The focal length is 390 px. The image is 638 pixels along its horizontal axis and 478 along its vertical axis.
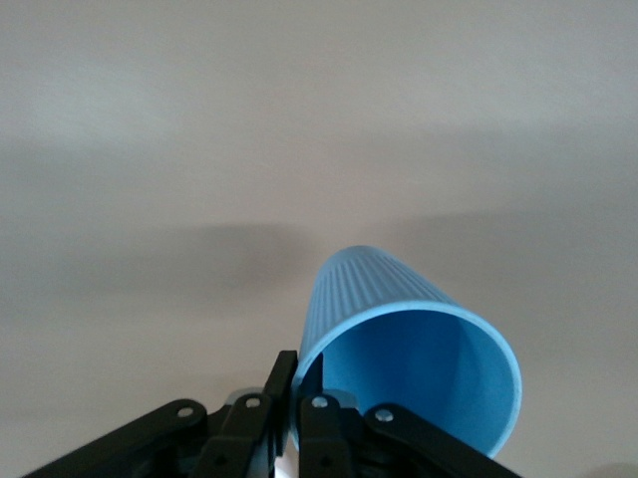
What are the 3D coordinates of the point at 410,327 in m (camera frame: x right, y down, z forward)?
(0.053, 0.050, 0.231)

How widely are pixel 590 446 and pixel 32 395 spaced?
0.58m

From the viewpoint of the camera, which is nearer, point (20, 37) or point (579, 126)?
point (20, 37)

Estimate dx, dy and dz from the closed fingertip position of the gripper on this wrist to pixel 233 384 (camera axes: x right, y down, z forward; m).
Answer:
(-0.075, 0.074, 0.207)

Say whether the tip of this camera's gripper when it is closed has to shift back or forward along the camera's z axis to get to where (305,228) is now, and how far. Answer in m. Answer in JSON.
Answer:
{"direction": "forward", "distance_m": 0.168}

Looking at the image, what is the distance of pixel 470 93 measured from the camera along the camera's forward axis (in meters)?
0.31

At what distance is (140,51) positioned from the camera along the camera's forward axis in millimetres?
285

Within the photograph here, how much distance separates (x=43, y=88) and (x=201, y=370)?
26.8 cm

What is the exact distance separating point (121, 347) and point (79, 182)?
15.1 centimetres

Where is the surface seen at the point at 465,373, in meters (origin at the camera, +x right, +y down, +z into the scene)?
(0.065, 0.059, 0.174)

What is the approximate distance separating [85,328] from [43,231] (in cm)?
9.2

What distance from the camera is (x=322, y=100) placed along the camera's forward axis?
0.30m

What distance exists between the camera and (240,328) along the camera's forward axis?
1.165 feet

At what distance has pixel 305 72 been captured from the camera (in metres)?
0.30

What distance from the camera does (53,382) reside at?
35.8cm

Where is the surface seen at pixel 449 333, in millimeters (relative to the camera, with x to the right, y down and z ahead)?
(65, 46, 196)

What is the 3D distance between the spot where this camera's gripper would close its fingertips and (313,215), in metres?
0.19

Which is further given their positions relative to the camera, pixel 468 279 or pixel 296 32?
pixel 468 279

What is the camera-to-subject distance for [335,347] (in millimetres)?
241

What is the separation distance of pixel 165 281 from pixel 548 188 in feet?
1.13

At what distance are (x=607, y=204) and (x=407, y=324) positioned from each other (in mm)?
244

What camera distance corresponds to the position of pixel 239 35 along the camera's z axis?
0.29 m

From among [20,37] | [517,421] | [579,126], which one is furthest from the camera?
[517,421]

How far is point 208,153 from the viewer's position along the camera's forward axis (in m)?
0.31

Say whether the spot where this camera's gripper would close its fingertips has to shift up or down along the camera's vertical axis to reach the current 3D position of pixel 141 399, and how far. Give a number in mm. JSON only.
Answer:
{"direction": "down", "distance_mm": 89}

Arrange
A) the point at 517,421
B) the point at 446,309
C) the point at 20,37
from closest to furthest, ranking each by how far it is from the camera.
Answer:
the point at 446,309 < the point at 20,37 < the point at 517,421

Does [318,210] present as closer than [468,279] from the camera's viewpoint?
Yes
